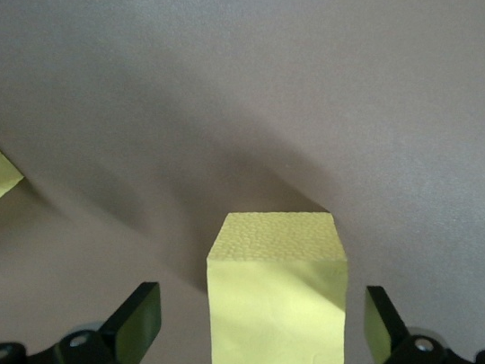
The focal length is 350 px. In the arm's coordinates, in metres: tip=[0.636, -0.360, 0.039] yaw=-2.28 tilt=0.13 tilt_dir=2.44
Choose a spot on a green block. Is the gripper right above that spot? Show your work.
Green block: at (278, 266)
Going straight down, the gripper lands at: (262, 303)
Error right in the picture ~ 0.008 m
Error up in the picture ~ 0.028 m
Picture right, in the arm's axes = (cos(yaw), sin(yaw)) = (cos(-2.28), sin(-2.28)) = (-0.651, -0.759)
Picture up, in the arm's axes = (-sin(yaw), cos(yaw)) = (0.759, -0.651)
Move = error right * picture right + error up * picture up = 0.008 * (-0.651, -0.759) + 0.028 * (0.759, -0.651) = (0.016, -0.024) m
Target = tip + move = (0.636, -0.360) + (0.016, -0.024) = (0.652, -0.384) m
Distance to move = sqrt(0.016**2 + (-0.024)**2) = 0.029 m
Lined up (within 0.02 m)? 0.029 >= 0.02, so no
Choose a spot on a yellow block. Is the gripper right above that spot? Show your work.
Yellow block: at (7, 176)
Going straight down, the gripper lands at: (262, 303)
Error right in the picture ~ -0.141 m
Error up in the picture ~ 0.055 m
Picture right, in the arm's axes = (cos(yaw), sin(yaw)) = (cos(-2.28), sin(-2.28)) = (-0.651, -0.759)
Picture up, in the arm's axes = (-sin(yaw), cos(yaw)) = (0.759, -0.651)
Move = error right * picture right + error up * picture up = -0.141 * (-0.651, -0.759) + 0.055 * (0.759, -0.651) = (0.134, 0.071) m
Target = tip + move = (0.636, -0.360) + (0.134, 0.071) = (0.770, -0.289) m
Distance to move = sqrt(0.134**2 + 0.071**2) = 0.152 m
Lined up (within 0.02 m)? 0.152 >= 0.02, so no
